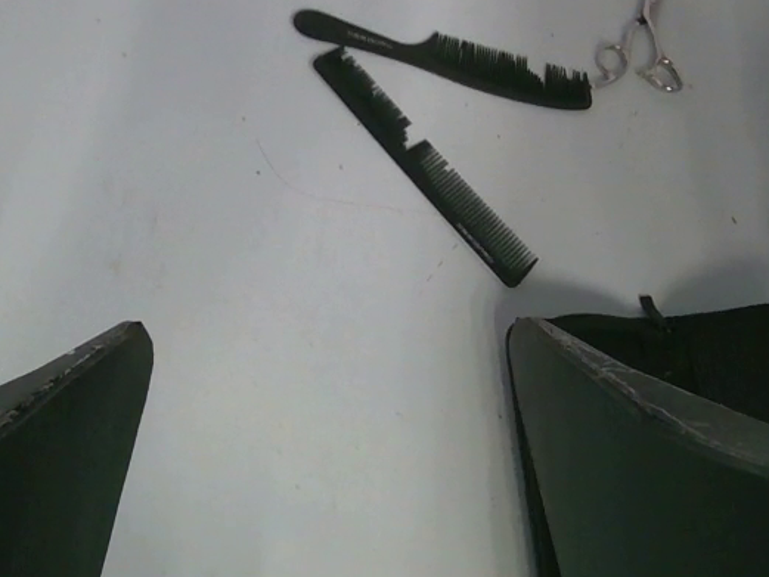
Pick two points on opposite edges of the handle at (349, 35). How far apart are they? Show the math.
Actual span ≈ 6.9 cm
Opposite edges: (293, 17), (395, 51)
Span in the image = √((395 − 293)² + (51 − 17)²) = 108 px
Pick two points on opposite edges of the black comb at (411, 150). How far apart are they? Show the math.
Actual span ≈ 18.4 cm
Opposite edges: (324, 54), (525, 275)
Span in the image = √((525 − 324)² + (275 − 54)²) = 299 px
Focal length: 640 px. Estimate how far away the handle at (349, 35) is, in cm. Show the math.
Depth = focal length × actual span ÷ span in the image = 640 × 6.9 ÷ 108 = 40.9 cm
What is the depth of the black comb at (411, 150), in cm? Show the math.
Depth = focal length × actual span ÷ span in the image = 640 × 18.4 ÷ 299 = 39.4 cm
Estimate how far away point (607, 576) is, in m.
0.10
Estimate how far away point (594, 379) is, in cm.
10.4
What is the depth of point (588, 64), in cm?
44.2
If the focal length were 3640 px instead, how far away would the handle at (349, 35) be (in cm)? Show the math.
Depth = focal length × actual span ÷ span in the image = 3640 × 6.9 ÷ 108 = 232.6 cm
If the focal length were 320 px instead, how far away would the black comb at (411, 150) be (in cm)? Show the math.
Depth = focal length × actual span ÷ span in the image = 320 × 18.4 ÷ 299 = 19.7 cm
